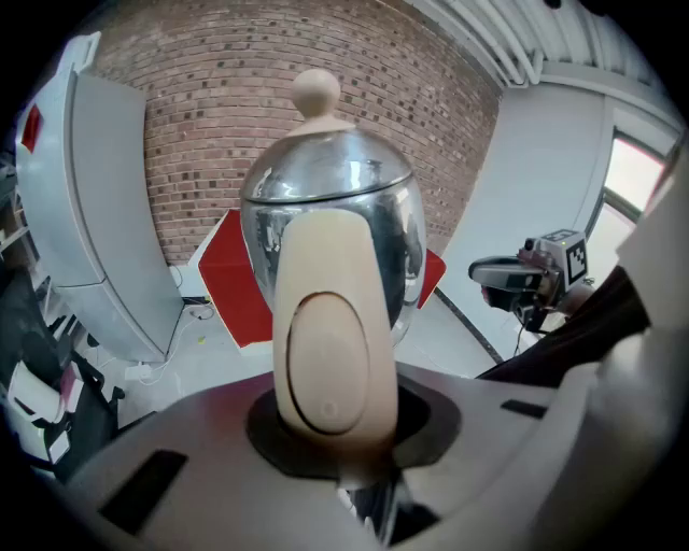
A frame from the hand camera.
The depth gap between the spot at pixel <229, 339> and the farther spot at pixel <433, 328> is 48 centimeters.
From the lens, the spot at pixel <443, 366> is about 108 centimeters away.
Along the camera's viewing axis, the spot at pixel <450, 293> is 168 centimeters out.
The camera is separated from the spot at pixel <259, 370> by 81 centimeters.
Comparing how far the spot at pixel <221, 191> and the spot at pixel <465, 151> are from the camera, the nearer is the spot at pixel <221, 191>.
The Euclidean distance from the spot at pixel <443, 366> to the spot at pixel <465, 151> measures 188 centimeters.
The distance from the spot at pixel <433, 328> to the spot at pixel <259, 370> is 146 centimeters.
